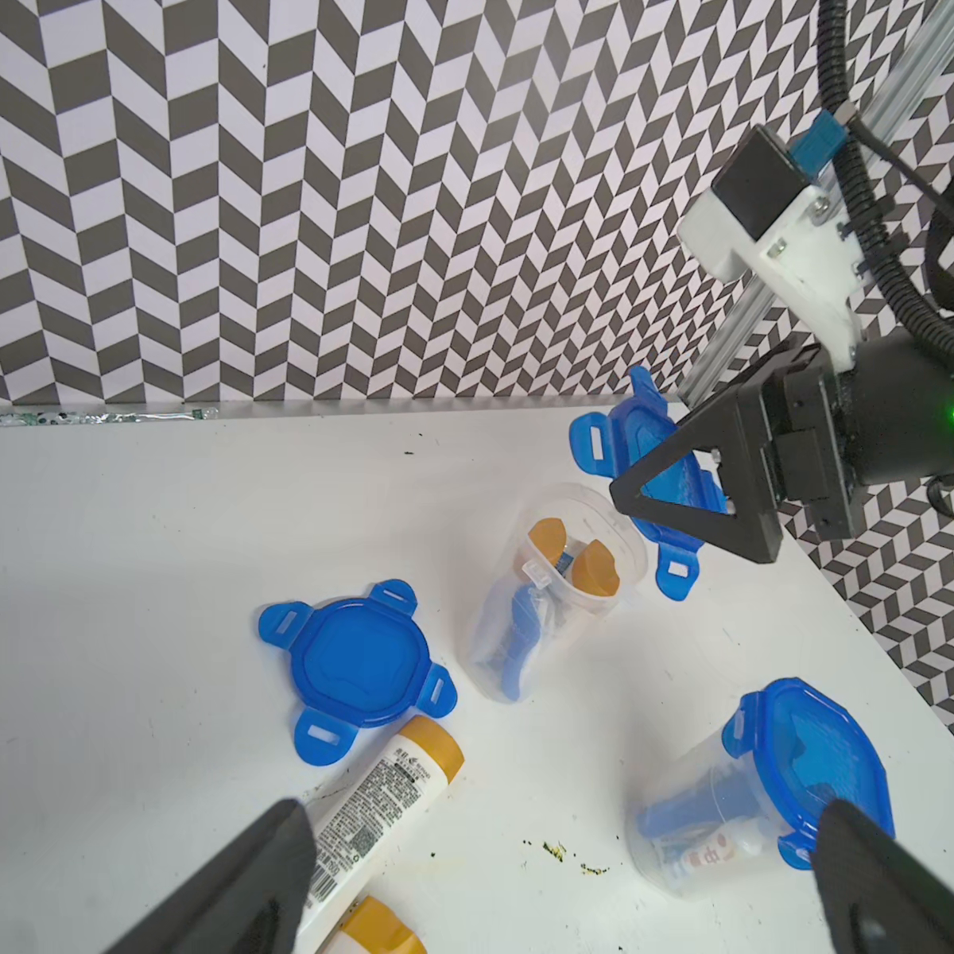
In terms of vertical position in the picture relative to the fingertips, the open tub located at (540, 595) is further up.
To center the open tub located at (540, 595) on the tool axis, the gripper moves 0.002 metres right and 0.088 metres down.
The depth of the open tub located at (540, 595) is 0.302 metres.
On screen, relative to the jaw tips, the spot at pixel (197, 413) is higher.
